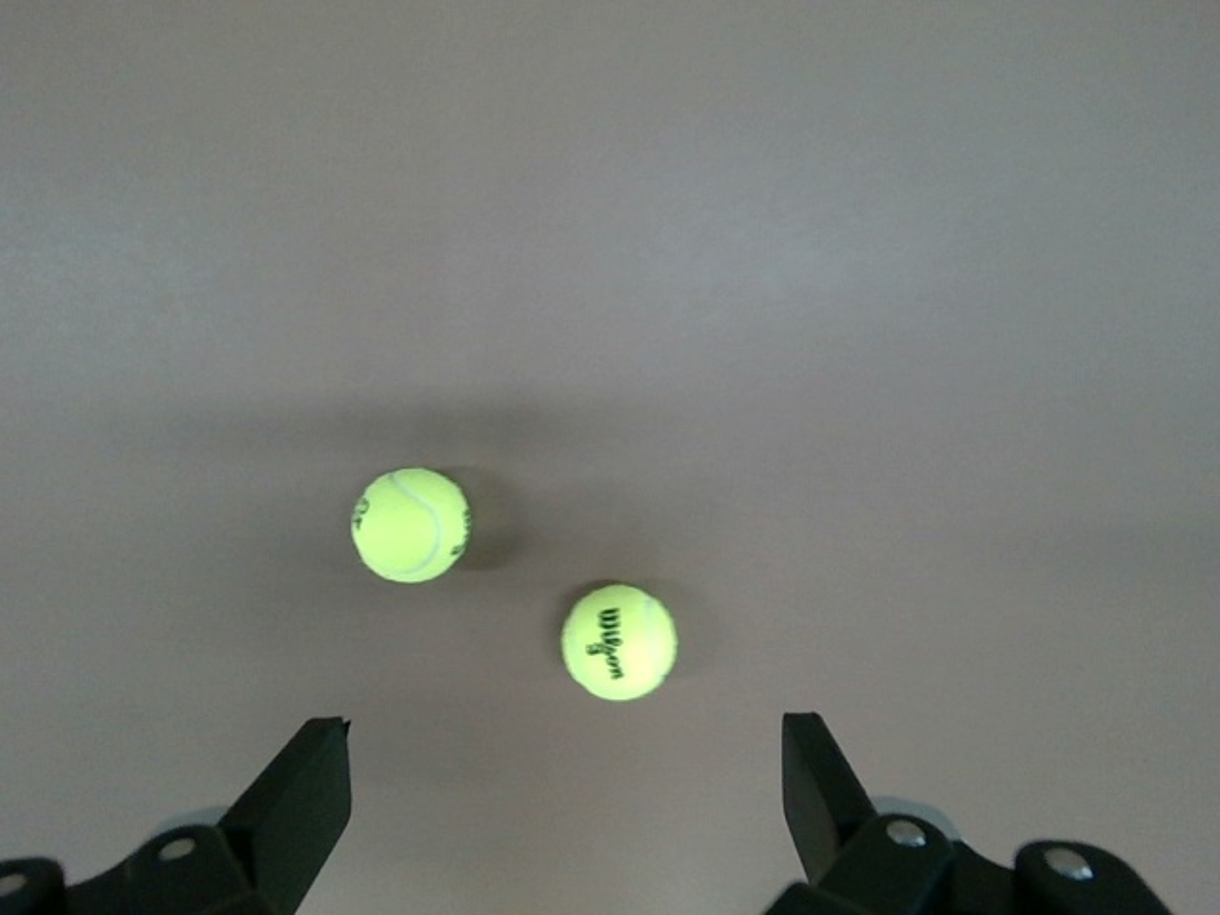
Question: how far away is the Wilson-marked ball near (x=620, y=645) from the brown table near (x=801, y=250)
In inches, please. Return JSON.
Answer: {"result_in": 10.0}

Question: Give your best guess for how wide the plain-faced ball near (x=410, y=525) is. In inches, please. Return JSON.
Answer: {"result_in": 2.6}

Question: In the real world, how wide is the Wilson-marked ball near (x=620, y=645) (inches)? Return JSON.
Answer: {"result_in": 2.8}

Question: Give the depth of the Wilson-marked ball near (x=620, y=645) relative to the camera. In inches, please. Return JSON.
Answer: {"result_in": 16.7}

